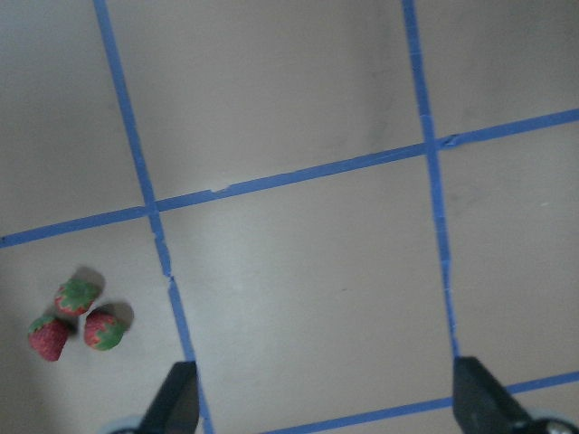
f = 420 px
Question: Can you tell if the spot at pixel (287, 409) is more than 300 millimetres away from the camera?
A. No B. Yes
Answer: B

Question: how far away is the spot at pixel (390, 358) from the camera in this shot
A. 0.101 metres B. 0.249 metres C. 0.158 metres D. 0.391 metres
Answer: D

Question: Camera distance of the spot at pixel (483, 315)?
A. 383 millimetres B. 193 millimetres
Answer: A

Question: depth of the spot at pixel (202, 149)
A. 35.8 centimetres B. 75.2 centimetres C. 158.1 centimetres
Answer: A

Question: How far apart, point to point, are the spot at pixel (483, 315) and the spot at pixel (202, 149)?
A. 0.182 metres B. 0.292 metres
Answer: B

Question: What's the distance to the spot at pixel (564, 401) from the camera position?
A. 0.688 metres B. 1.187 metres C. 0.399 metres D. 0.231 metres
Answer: C

